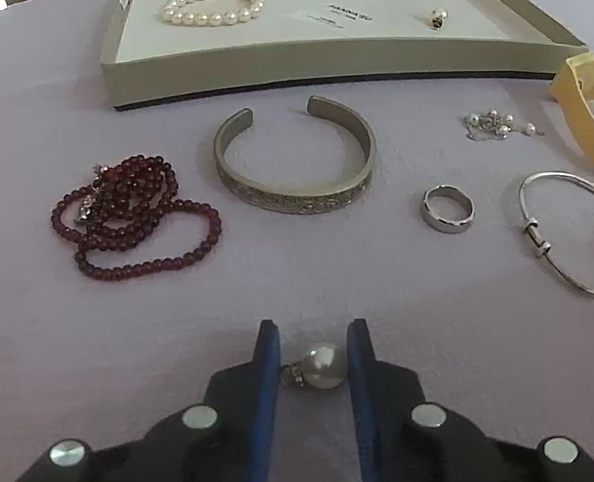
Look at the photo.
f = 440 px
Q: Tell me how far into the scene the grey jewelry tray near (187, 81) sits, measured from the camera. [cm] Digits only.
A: 19.6
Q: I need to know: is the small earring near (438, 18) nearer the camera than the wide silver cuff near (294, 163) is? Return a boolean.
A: false
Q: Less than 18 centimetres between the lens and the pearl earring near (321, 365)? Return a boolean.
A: true
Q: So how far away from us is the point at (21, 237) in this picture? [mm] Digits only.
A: 152
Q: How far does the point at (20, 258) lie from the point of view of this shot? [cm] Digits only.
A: 14.5
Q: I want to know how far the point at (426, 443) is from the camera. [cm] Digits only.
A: 7.1
